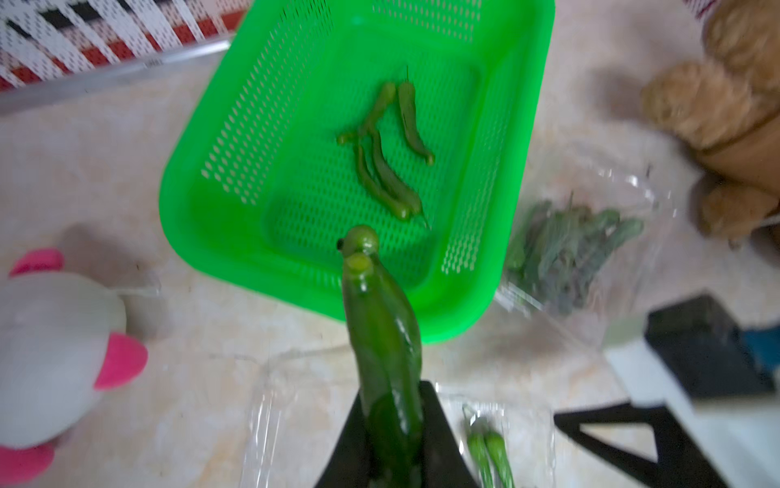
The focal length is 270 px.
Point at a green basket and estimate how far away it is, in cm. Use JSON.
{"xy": [264, 195], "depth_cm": 29.3}
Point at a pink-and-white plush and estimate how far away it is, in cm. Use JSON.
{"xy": [69, 354], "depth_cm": 20.6}
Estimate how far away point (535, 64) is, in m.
0.24
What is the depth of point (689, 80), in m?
0.26
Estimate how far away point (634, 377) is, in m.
0.12
